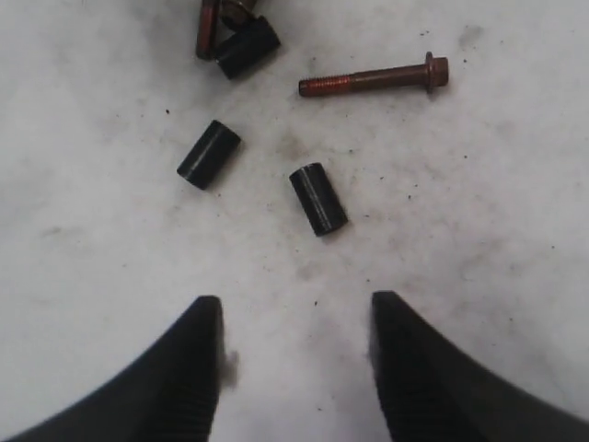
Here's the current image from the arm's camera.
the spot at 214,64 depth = 24.4 centimeters
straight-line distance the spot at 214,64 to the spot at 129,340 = 15.1 centimeters
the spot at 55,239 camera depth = 24.3 centimeters
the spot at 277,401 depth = 22.1 centimeters
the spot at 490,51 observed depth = 22.6 centimeters
